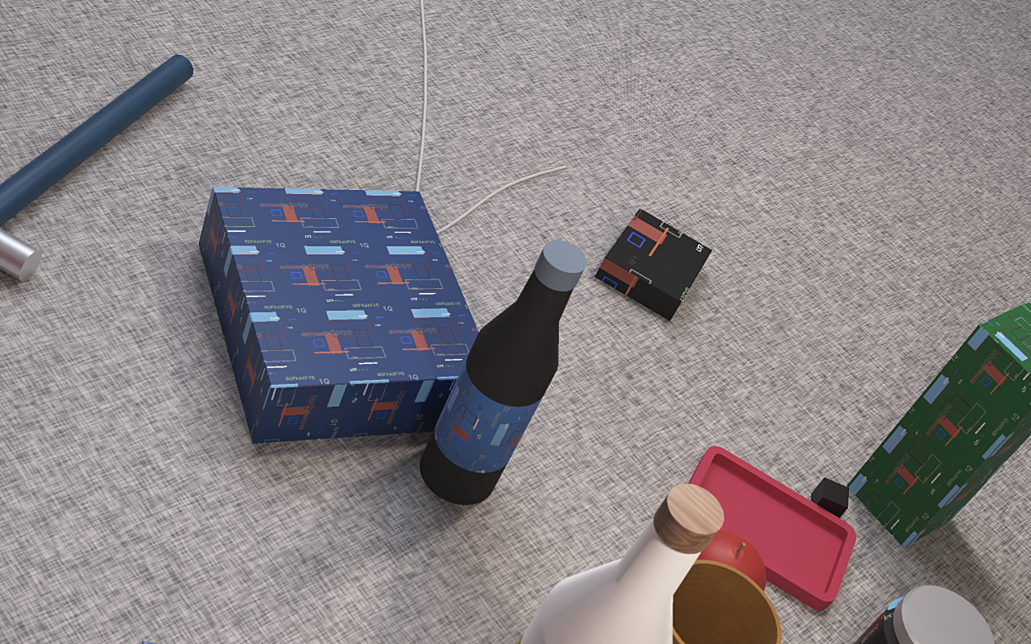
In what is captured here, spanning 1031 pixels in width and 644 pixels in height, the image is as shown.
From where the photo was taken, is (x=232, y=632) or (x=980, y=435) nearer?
(x=232, y=632)

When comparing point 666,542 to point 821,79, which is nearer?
point 666,542

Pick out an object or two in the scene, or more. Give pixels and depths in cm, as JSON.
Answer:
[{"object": "cube", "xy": [831, 497], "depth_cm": 111.0}]

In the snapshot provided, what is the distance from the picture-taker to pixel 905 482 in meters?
1.112

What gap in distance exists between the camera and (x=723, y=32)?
1.647 m

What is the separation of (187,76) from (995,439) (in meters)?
0.753

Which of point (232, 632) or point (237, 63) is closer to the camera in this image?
point (232, 632)

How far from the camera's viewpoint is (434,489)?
100.3 cm

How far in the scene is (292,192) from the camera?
1.085 m

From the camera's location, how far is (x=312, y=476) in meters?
0.978

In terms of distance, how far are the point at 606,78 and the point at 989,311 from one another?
18.74 inches

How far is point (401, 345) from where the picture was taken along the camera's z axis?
1007 millimetres

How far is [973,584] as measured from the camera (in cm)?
112.9

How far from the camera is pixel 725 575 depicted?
92.0 cm

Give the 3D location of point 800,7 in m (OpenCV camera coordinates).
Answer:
(0.369, -0.408, 1.763)

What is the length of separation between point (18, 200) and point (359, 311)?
27.8 cm

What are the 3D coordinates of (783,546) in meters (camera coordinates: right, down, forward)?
(0.213, 0.179, 1.082)

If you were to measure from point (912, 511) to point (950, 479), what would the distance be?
0.051m
